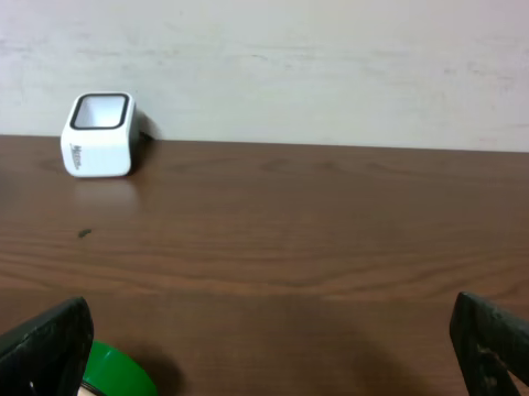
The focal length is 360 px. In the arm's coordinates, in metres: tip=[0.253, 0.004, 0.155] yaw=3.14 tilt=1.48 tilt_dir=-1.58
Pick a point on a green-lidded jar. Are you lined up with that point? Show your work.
Green-lidded jar: at (115, 375)
Going straight down, the gripper lands: below the image
Offset right in the image ~ -0.080 m
Offset up in the image ~ 0.052 m
Image right, in the arm's axes = (cos(yaw), sin(yaw)) = (cos(3.14), sin(3.14)) = (-1.000, 0.002)
Image up, in the arm's axes = (-sin(yaw), cos(yaw)) = (-0.002, -1.000)
Move = offset right * image right + offset up * image up = -0.080 * (-1.000, 0.002) + 0.052 * (-0.002, -1.000) = (0.080, -0.052) m
New position = tip + move = (0.253, 0.004) + (0.080, -0.052) = (0.333, -0.048) m
Length of the move = sqrt(0.080**2 + (-0.052)**2) = 0.095 m
Lined up (within 0.02 m)? 0.095 >= 0.02, so no
